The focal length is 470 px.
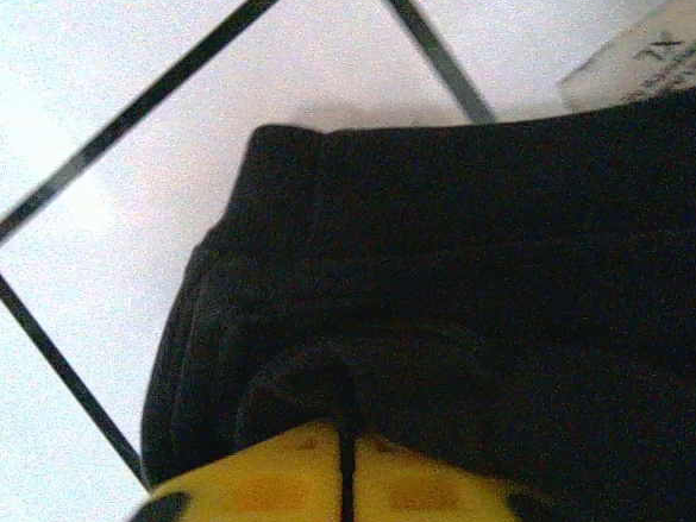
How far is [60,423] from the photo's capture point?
0.338 feet

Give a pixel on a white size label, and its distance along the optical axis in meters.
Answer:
(646, 56), 0.081 meters

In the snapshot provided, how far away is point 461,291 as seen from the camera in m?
0.084

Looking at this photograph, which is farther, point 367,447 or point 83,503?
point 83,503

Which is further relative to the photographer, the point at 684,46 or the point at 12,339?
the point at 12,339

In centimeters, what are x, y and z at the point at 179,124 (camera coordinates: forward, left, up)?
(9.1, 3.3, 2.7)

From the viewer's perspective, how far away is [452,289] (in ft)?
0.277

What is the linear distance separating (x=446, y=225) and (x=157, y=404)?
6.8cm

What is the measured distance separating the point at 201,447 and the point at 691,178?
10.1 centimetres

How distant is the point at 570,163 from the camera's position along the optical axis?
8.1 centimetres

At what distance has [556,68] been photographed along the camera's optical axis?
3.25 inches

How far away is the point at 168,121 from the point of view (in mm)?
91

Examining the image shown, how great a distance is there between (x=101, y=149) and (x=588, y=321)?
0.097 m

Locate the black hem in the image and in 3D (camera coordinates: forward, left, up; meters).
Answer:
[319, 377], at (0.085, 0.005, -0.021)

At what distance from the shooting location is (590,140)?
0.082 m

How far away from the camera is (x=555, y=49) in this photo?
0.082 meters

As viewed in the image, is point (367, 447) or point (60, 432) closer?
point (367, 447)

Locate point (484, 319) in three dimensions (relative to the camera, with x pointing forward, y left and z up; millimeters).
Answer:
(84, -24, -10)

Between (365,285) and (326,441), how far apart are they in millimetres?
28
